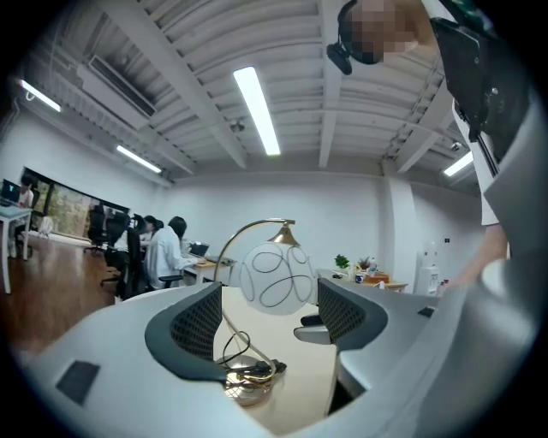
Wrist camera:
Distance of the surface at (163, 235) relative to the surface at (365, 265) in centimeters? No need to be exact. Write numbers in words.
two hundred sixty-seven centimetres
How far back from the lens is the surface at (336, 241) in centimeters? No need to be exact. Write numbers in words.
two hundred eighteen centimetres
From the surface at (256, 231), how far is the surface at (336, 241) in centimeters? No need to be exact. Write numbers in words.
one hundred fifty-four centimetres
